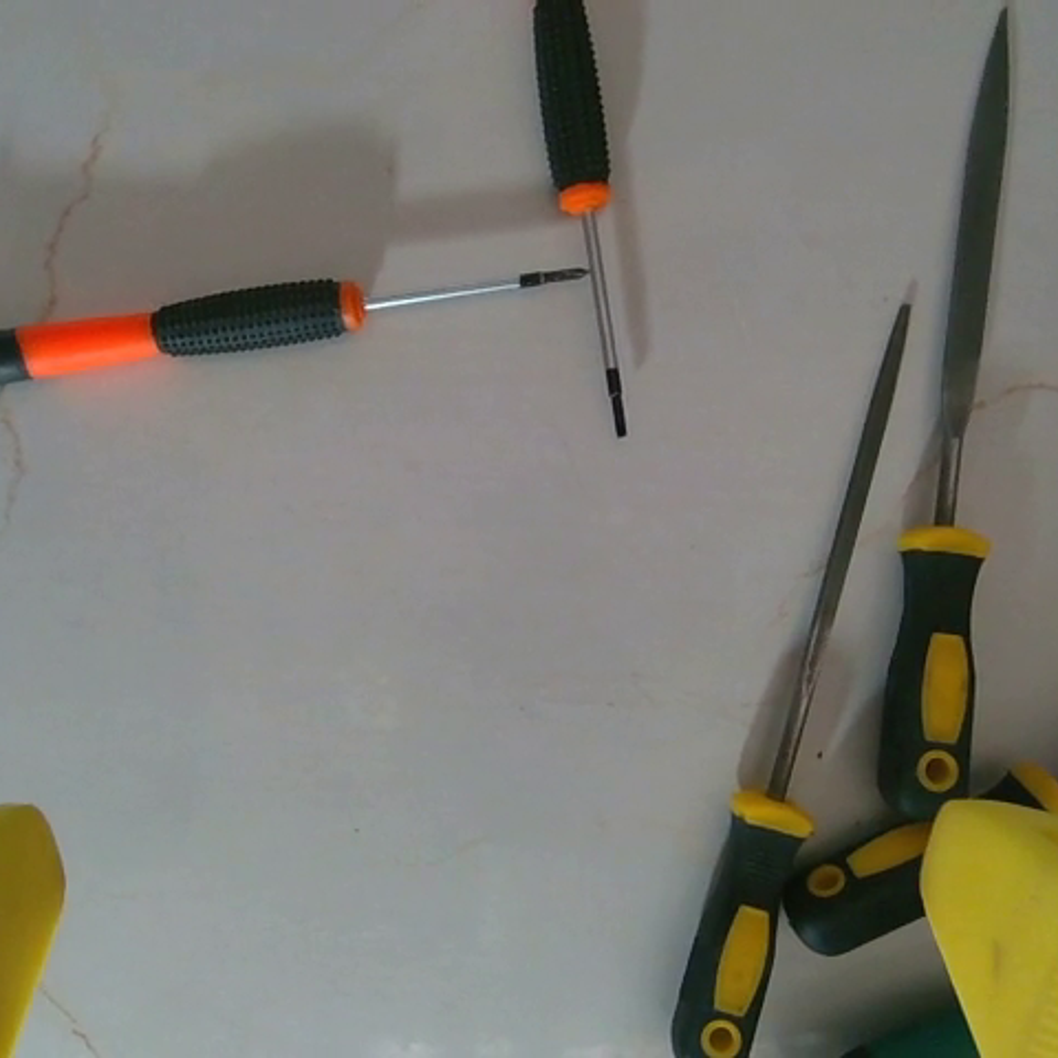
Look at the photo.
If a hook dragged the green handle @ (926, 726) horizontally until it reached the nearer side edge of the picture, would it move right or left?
right
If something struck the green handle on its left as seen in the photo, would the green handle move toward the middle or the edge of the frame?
the edge
